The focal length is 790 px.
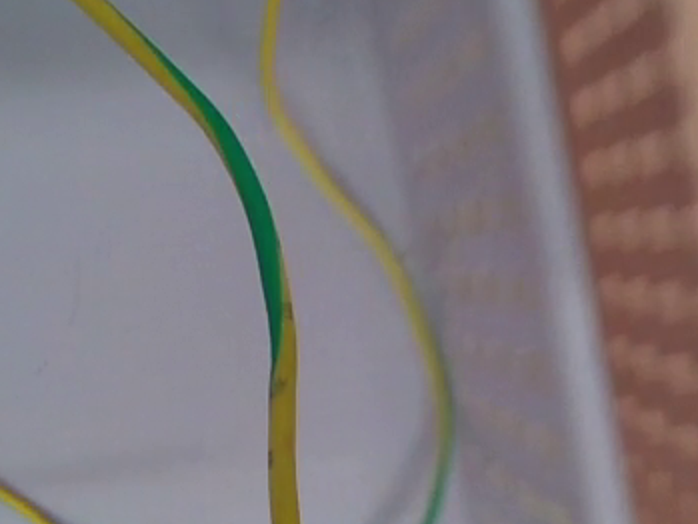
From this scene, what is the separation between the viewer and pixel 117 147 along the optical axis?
0.658 feet

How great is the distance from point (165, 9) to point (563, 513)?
0.15m

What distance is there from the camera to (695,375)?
0.476 ft

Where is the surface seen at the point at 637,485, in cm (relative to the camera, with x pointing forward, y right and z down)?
(18.9, 6.8, 5.3)

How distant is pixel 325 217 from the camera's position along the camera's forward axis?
0.677ft

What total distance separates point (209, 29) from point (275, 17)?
1.7 centimetres

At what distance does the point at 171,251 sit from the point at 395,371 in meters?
0.07

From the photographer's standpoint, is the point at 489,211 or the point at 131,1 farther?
the point at 131,1

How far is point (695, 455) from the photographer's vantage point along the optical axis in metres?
0.15

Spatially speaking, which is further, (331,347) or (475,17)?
(331,347)

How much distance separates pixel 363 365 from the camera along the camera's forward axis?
208 millimetres

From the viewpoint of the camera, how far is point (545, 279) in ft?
0.43

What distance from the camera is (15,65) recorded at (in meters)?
0.20

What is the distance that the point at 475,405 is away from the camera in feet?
0.62

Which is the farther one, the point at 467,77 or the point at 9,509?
the point at 9,509

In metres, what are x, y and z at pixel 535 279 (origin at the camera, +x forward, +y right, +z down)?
(0.135, 0.031, 0.003)

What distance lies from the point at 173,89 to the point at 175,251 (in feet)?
0.14
